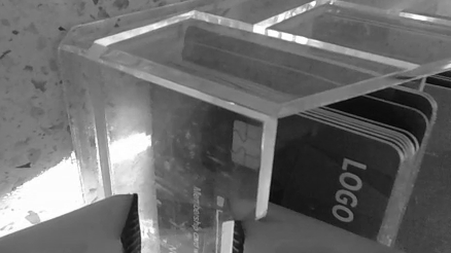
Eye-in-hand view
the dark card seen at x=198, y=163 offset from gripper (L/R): 0.1 inches right
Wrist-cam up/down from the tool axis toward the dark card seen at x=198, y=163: up
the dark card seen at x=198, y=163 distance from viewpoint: 3.1 inches
